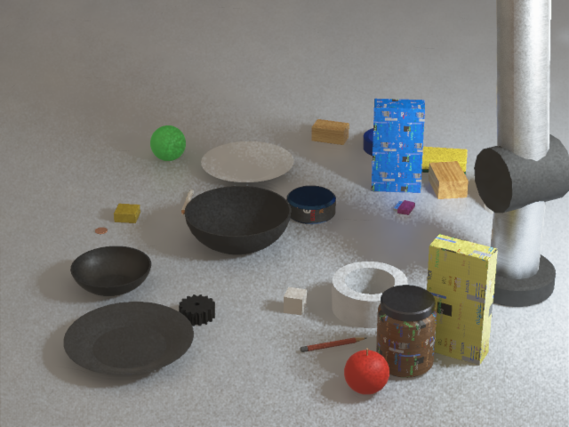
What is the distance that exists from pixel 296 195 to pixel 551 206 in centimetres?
44.7

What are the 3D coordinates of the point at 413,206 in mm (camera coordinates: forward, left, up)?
(2172, -225, 12)

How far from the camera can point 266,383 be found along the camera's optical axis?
1730 mm

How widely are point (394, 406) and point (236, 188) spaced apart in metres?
0.579

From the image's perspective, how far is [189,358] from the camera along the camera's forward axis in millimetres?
1782

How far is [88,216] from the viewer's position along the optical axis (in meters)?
2.153

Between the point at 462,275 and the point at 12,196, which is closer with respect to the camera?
the point at 462,275

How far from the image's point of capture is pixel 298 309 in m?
1.876

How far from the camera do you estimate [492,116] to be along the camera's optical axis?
99.06 inches

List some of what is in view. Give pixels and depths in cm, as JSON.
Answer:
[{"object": "cube", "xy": [294, 301], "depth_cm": 187.1}, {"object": "block", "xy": [126, 213], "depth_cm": 212.4}]

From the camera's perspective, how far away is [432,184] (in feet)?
7.350

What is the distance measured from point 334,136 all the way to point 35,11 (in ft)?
3.428

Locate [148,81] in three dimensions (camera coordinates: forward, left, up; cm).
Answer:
(268.1, 29.3, 28.4)

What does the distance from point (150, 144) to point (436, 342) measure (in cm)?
77.8

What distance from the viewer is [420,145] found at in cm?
218.0

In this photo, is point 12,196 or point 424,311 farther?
point 12,196

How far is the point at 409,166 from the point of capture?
220.1 cm

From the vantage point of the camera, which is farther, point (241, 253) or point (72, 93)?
point (72, 93)
